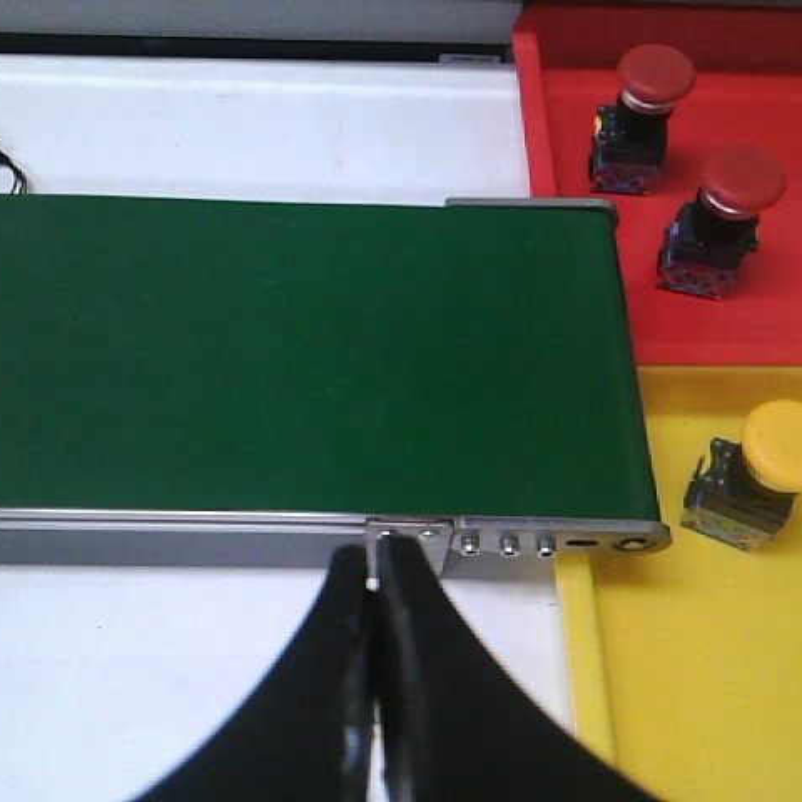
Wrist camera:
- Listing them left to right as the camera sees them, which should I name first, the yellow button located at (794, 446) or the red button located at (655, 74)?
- the red button
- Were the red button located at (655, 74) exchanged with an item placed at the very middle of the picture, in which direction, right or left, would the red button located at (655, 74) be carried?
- left
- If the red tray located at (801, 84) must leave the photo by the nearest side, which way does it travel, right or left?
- right
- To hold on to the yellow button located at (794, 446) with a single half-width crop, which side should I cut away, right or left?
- left
